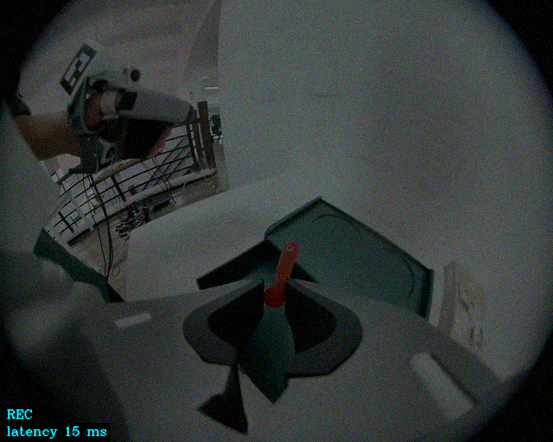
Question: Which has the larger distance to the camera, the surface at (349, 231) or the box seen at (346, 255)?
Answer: surface at (349, 231)

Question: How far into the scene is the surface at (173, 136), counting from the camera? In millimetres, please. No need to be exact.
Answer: 1641

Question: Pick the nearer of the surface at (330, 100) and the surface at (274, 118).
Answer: surface at (330, 100)

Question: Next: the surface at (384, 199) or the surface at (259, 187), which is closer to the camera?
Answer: surface at (384, 199)

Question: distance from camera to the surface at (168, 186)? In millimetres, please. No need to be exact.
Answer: 1780

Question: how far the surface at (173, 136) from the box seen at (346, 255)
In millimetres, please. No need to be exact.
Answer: 2764

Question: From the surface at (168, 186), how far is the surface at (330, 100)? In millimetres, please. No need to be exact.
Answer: 2479

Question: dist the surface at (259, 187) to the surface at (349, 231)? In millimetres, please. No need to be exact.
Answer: 309

